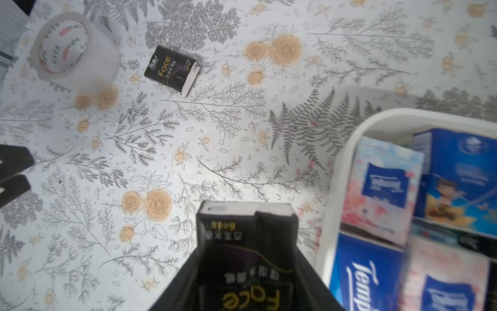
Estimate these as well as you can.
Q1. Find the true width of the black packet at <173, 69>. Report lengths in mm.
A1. Approximately 46 millimeters

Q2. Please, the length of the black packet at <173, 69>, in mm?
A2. Approximately 66 millimeters

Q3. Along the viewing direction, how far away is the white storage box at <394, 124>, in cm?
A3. Approximately 15.9 centimeters

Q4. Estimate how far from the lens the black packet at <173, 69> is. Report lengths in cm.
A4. Approximately 23.6 centimeters

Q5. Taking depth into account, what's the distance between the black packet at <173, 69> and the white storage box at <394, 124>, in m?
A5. Approximately 0.259 meters

